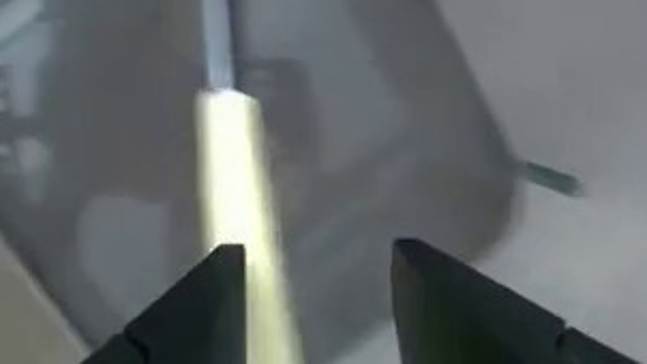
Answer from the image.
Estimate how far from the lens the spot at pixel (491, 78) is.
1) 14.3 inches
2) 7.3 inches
2
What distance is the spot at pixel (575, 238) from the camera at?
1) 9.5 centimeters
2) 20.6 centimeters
2
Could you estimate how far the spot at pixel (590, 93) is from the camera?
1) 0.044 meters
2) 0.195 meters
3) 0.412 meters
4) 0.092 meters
2
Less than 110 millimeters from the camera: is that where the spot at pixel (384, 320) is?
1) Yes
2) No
2
